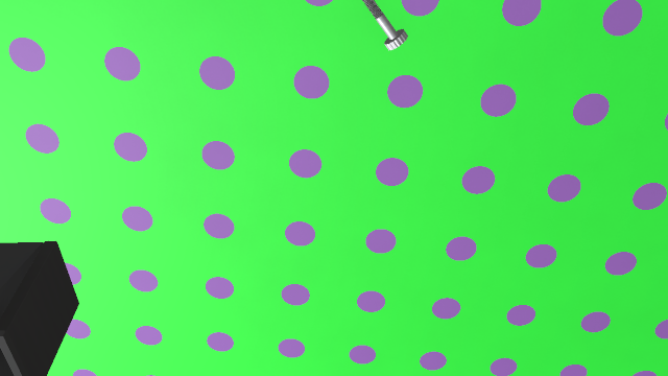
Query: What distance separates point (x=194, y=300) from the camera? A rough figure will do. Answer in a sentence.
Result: I'd say 13 in.
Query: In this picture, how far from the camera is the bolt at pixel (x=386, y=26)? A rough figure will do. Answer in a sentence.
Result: That's 10 in.
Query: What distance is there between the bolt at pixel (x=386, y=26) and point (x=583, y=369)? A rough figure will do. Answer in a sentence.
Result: It's about 9 in.
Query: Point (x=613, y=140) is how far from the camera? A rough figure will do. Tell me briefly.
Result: About 11 in.
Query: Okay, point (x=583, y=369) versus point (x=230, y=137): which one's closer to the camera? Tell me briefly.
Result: Point (x=230, y=137).
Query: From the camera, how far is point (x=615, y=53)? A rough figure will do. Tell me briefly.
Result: Depth: 10 in.
